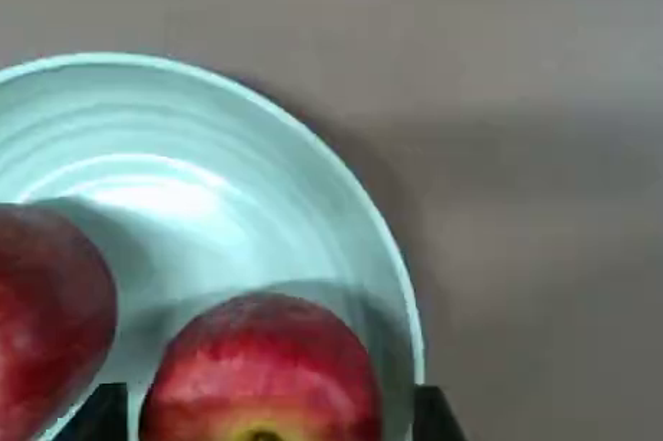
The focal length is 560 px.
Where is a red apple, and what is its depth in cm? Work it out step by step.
Position in the image: (262, 420)
Edges: (140, 424), (380, 424)
Size in pixels = 380 − 140 = 240 px
True size ≈ 6.4 cm
Depth = focal length × true size ÷ size in pixels = 560 × 6.4 ÷ 240 = 14.9 cm
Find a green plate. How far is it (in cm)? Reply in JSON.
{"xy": [210, 197], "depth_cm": 19.0}
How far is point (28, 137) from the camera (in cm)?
18.9
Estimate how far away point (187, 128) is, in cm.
18.4
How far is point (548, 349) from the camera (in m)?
0.20
